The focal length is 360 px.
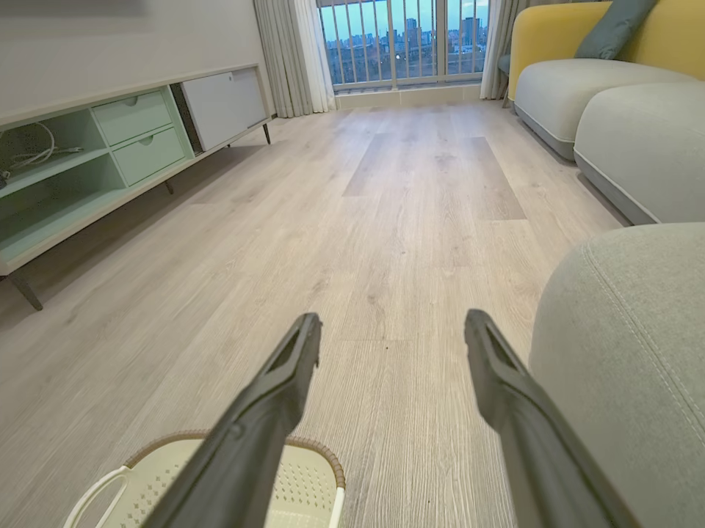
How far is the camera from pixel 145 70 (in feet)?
6.58

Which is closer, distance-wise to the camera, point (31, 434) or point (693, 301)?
point (693, 301)

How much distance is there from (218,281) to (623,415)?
112.3 centimetres

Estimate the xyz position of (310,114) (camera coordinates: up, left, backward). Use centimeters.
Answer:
(150.9, 41.6, -372.6)

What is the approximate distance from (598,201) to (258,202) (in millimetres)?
1449

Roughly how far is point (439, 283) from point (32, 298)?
124.4cm

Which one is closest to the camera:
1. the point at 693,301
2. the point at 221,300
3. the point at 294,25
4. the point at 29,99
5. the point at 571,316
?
the point at 693,301

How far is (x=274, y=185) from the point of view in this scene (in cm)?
198.9

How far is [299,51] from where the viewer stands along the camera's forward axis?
11.044 feet

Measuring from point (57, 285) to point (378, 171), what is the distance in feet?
4.69

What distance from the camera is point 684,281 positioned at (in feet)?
1.04

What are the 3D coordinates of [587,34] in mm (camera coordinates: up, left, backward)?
(1548, -1574, -2270)

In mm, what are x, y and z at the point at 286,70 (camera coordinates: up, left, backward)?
(1803, 603, -3449)

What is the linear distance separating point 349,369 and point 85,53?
185.0cm

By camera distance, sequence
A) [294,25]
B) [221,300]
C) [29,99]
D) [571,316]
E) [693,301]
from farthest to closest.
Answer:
[294,25]
[29,99]
[221,300]
[571,316]
[693,301]

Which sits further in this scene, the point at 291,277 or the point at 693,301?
the point at 291,277

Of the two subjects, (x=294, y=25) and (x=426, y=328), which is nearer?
(x=426, y=328)

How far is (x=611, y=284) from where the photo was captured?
369 millimetres

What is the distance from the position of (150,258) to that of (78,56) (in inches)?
39.15

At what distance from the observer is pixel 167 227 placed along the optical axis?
5.450 feet

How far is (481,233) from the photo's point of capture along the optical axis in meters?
1.22

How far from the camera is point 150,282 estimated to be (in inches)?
49.95

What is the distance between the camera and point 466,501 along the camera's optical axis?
0.53 m
